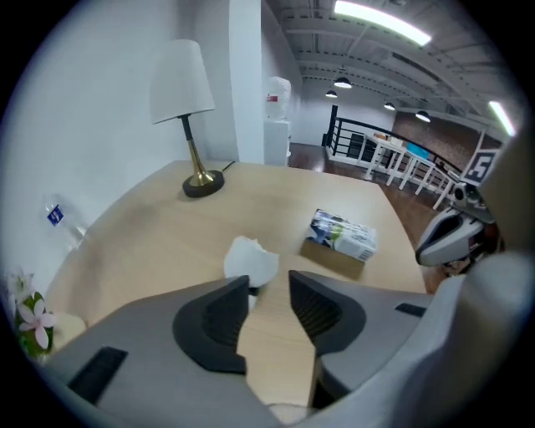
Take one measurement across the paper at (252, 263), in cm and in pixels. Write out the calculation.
Physical size: about 6.4 cm
Opposite edges: (228, 253), (276, 273)
Apparent size = sqrt((276 - 228)^2 + (273 - 253)^2) = 52 px
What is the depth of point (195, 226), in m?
0.248
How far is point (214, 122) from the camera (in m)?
0.695
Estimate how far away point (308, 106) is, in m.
3.494
